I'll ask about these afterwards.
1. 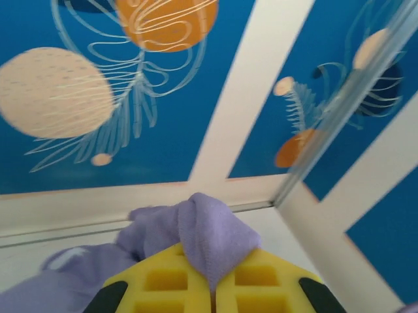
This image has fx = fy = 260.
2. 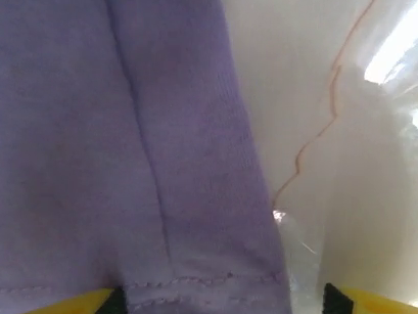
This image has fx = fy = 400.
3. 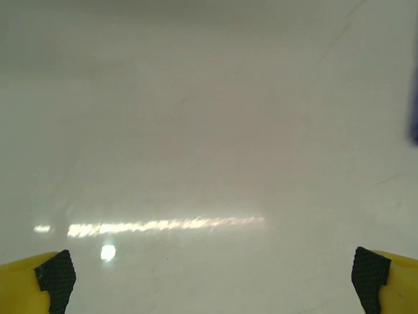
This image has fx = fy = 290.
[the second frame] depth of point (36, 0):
7.0 centimetres.
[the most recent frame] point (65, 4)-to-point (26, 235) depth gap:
2.6 centimetres.
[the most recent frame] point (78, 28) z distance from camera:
16.8 centimetres.
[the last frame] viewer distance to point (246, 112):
21.4 centimetres.
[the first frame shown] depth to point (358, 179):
71.0 centimetres.
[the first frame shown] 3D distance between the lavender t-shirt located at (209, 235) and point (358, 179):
76.1 centimetres.
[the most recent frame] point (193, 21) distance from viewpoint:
18.6 centimetres.
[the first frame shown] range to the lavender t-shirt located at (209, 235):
7.5 centimetres.
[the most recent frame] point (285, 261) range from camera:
26.5 centimetres.
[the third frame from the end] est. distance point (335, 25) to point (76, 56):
51.6 centimetres.
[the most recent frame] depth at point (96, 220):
20.1 centimetres.
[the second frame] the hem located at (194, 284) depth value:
9.5 centimetres.
